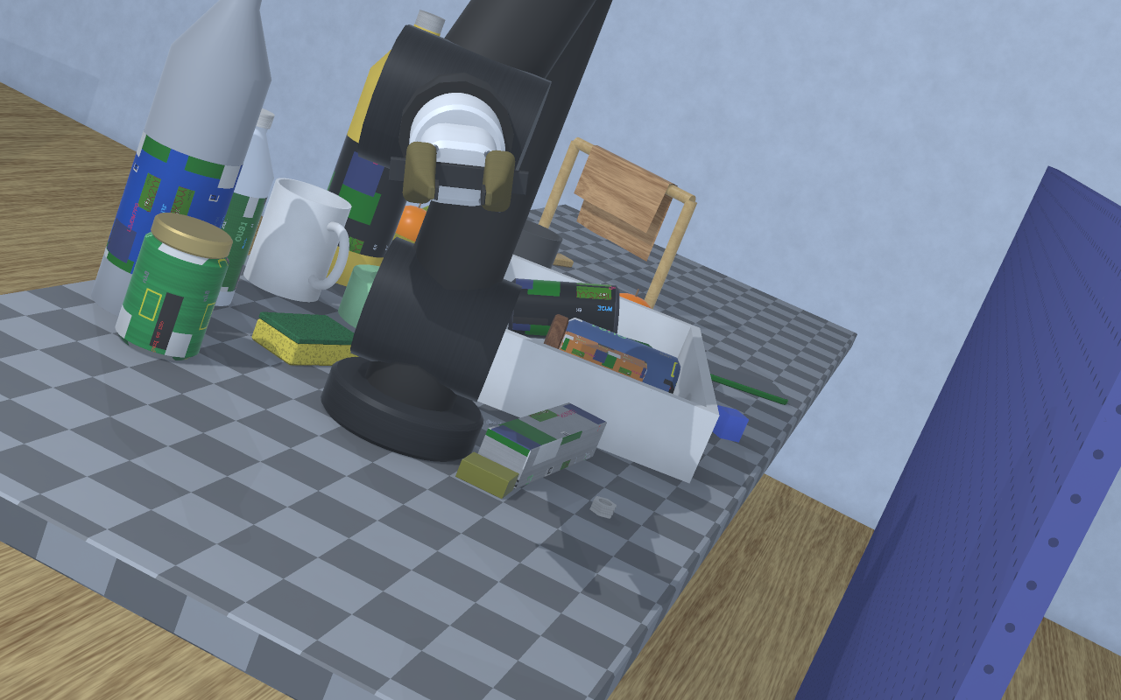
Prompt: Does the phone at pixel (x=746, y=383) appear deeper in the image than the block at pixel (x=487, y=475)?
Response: Yes.

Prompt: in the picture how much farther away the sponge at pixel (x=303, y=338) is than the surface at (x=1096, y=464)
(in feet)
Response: 2.0 ft.

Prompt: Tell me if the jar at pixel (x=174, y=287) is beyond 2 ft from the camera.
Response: Yes.

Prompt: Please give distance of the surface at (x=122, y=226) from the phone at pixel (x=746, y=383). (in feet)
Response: 3.0 ft.

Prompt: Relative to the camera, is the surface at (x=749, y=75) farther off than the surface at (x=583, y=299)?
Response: Yes.

